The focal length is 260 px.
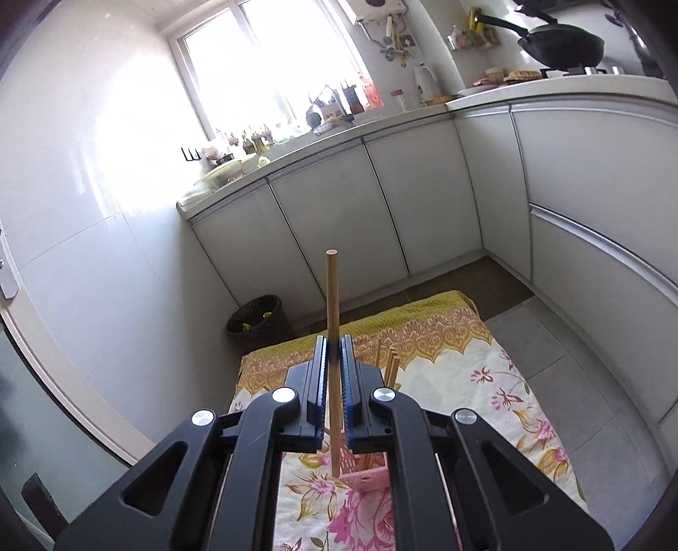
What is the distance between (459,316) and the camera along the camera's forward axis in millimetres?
534

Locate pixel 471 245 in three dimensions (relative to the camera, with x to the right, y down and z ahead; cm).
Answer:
(65.5, -16.7, 112.2)

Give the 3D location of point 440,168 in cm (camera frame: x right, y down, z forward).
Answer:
(43.5, -46.0, 94.6)

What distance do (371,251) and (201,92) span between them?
5.117 ft

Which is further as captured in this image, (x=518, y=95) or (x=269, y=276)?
(x=269, y=276)

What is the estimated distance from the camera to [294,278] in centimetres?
114.7

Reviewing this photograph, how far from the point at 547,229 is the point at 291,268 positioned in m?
0.999

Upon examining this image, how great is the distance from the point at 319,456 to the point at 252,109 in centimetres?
174.7

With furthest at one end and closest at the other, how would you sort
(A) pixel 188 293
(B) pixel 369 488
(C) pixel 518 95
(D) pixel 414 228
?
1. (D) pixel 414 228
2. (A) pixel 188 293
3. (C) pixel 518 95
4. (B) pixel 369 488

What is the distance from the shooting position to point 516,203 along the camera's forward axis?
0.711 meters

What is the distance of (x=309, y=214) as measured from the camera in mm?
1019

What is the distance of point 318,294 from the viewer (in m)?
1.190

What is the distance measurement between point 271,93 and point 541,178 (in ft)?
4.995

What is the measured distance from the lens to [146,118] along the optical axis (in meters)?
0.788

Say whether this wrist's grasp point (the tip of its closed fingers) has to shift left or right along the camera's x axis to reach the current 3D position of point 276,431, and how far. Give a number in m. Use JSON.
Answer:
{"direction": "left", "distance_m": 0.018}

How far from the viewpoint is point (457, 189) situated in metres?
0.987

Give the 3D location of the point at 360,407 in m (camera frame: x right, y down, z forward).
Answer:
(0.008, 0.041, 0.077)

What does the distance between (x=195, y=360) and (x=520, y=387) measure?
35.68 inches

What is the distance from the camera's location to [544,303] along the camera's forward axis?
0.775m

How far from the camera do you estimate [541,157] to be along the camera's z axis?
483mm

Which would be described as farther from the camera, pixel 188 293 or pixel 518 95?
pixel 188 293

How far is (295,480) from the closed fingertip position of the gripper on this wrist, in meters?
0.388

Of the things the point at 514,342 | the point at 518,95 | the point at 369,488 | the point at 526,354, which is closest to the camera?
the point at 369,488

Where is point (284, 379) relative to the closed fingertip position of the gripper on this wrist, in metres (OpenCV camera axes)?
(-0.121, 0.199, 0.453)

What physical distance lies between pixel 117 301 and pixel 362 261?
941 mm

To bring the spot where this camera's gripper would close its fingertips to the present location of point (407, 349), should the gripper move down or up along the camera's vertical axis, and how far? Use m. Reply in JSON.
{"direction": "down", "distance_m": 0.109}

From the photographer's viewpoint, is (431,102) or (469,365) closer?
(469,365)
